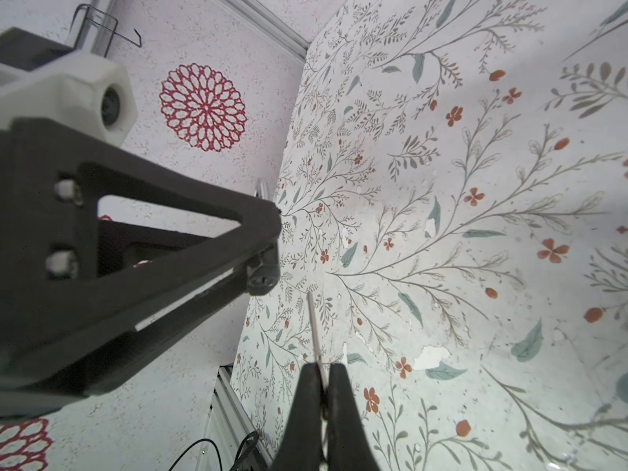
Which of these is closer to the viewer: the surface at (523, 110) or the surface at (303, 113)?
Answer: The surface at (523, 110).
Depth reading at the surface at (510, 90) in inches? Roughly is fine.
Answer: 8 inches.
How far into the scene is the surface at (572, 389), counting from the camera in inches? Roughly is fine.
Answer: 5 inches.
